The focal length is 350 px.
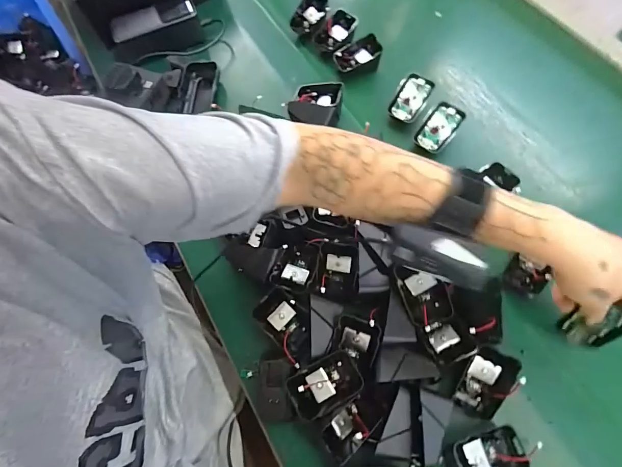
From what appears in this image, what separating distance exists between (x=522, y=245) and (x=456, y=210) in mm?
56

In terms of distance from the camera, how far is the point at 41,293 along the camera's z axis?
19.9 centimetres

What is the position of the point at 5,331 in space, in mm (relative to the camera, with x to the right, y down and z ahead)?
(-160, 51, 182)

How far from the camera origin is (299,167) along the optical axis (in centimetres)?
27.2

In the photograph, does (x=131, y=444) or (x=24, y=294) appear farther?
(x=131, y=444)

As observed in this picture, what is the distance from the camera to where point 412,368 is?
1.103 ft

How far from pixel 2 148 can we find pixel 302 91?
398 millimetres

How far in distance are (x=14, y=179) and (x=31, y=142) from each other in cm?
1.9

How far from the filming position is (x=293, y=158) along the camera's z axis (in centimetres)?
26.9

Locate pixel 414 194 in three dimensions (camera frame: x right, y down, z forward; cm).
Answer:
(7.9, -3.0, 26.6)

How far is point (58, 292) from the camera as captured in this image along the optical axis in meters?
0.210

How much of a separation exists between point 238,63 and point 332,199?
1.394ft

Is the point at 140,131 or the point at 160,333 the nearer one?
the point at 140,131

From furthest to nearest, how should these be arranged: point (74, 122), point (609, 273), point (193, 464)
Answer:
point (193, 464), point (609, 273), point (74, 122)

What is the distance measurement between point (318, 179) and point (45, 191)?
0.173 m

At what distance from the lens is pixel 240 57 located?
0.583m

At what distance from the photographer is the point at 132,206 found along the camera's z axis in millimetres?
210

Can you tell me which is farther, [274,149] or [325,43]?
[325,43]

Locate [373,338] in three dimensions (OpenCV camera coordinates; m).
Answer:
(0.065, 0.110, 0.364)

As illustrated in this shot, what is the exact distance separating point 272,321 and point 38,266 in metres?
0.232

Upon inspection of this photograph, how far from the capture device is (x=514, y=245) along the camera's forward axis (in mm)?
265

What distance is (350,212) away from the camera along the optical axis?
293 millimetres

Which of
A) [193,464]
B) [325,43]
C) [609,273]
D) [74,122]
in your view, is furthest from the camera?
[325,43]
